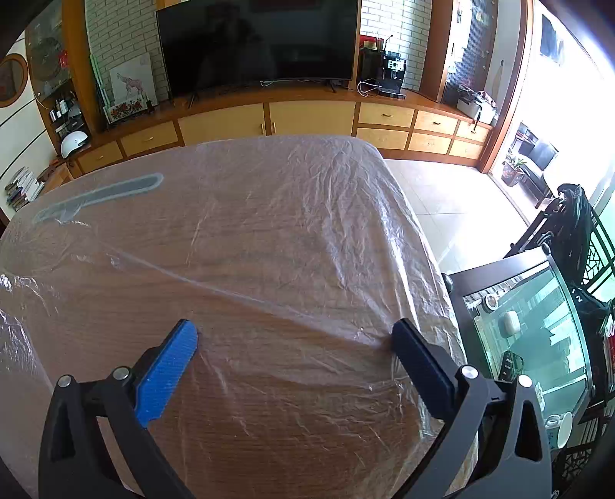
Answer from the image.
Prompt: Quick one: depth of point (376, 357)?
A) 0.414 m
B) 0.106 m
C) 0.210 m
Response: B)

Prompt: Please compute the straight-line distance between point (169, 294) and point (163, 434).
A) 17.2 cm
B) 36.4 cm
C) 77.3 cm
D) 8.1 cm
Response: D)

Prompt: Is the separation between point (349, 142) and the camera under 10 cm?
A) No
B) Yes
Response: A)

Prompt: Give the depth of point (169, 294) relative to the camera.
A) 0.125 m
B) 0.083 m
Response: A)

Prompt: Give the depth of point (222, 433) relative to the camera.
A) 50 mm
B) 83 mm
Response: B)

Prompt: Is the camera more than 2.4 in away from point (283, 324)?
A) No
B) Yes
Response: B)

